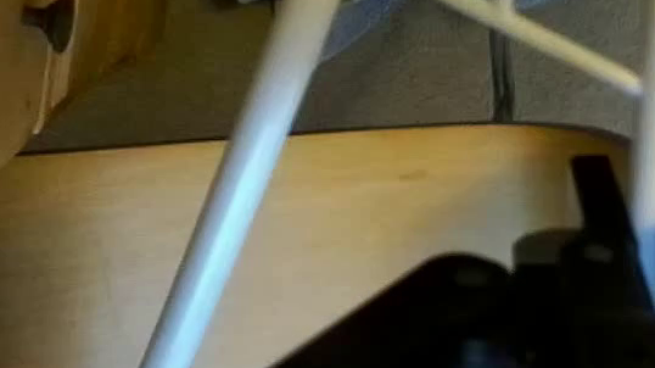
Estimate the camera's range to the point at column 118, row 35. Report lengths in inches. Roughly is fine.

27 inches.

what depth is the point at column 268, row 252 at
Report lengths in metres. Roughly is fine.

0.59 metres.

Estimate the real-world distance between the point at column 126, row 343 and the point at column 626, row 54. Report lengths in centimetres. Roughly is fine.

62 centimetres.

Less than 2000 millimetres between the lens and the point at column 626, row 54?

Yep.

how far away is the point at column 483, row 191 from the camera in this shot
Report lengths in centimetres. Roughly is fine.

59 centimetres.

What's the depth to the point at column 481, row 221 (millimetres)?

594 millimetres.

